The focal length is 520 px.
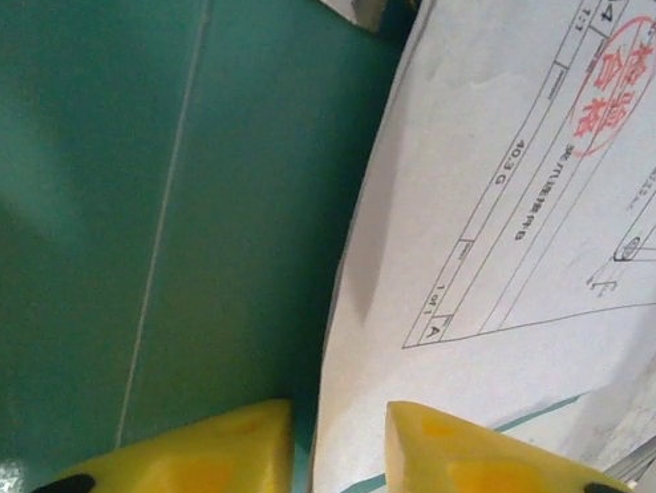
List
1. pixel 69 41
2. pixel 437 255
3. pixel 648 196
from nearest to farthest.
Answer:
pixel 69 41 → pixel 437 255 → pixel 648 196

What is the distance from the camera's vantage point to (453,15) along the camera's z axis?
6.6 centimetres

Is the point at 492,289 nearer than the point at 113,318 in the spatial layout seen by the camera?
No

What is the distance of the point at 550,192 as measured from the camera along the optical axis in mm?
105

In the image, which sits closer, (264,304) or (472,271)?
(264,304)

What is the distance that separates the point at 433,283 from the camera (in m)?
0.096

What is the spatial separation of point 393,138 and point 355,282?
0.077 feet

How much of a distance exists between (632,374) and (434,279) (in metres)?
0.212

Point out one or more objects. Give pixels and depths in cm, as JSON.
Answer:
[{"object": "white sheet", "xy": [538, 215], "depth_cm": 10.7}]

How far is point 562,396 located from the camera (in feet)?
0.643

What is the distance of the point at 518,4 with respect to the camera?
0.072 meters

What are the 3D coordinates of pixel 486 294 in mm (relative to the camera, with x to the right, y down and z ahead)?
(34, 10, 112)

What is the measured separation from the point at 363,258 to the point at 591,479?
42 millimetres

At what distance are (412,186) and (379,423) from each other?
5.9 cm

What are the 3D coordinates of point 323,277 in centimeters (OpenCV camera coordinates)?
(-0.1, 0.5, 8.0)

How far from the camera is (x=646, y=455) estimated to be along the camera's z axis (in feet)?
1.620

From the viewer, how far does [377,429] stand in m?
0.115

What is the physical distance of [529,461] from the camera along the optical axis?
68 mm
